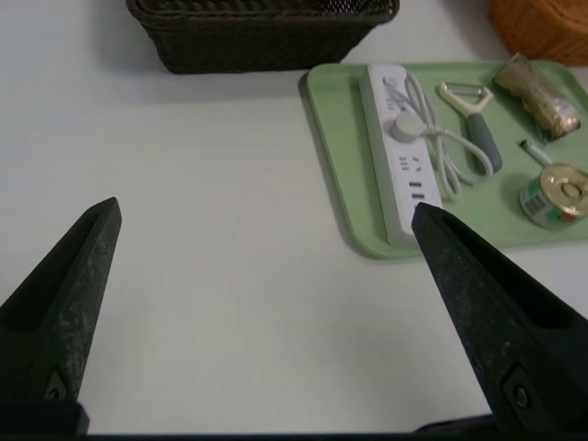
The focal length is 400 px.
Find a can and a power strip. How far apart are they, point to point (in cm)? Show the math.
Can: pixel (561, 198), depth: about 39.3 cm
Power strip: pixel (400, 160), depth: about 40.4 cm
Gap across the image: about 16.4 cm
Depth gap = 40.4 - 39.3 = 1.1 cm
Straight-line distance = sqrt(gap across the image^2 + depth gap^2) = sqrt(16.4^2 + 1.1^2) = 16.4 cm
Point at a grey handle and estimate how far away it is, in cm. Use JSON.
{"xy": [479, 135], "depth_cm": 45.0}
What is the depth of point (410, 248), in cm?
38.3
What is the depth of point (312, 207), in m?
0.406
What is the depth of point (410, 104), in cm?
44.4
